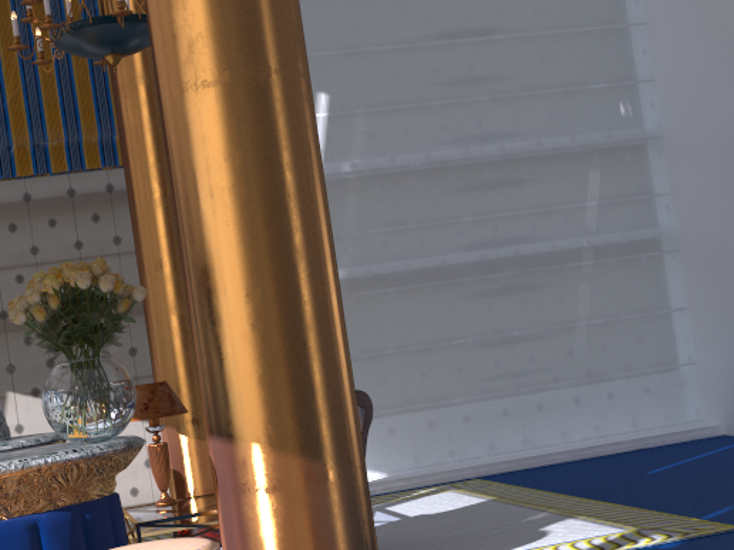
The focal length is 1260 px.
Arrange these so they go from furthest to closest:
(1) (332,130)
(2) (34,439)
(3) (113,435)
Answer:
(1) (332,130) > (2) (34,439) > (3) (113,435)

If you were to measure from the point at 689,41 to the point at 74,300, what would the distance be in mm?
8120

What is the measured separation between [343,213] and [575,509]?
138 inches

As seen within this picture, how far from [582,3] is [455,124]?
1.60 meters

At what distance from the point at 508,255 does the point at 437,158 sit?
1016 millimetres

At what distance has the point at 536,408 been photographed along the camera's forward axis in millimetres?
10761

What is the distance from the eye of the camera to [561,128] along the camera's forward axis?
435 inches

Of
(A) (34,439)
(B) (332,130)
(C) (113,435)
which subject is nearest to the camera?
(C) (113,435)

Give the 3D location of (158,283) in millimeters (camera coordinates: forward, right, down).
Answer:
(8323, -1387, 56)

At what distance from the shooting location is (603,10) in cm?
1125

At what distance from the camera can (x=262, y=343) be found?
12.6 feet

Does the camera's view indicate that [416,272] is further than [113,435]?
Yes

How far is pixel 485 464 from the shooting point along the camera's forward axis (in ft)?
33.8

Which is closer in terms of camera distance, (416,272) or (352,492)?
(352,492)

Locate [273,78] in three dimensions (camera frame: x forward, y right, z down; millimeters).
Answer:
(3923, -290, -606)

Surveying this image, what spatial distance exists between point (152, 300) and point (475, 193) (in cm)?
346

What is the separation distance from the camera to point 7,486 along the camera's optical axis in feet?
11.2

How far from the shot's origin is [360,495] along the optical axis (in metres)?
3.95

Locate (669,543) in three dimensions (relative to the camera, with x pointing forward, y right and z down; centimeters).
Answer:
(654, 154, 137)

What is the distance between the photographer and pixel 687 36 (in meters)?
10.8

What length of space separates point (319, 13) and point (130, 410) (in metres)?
7.23

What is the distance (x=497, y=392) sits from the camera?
10672 mm

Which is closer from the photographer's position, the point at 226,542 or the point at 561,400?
the point at 226,542
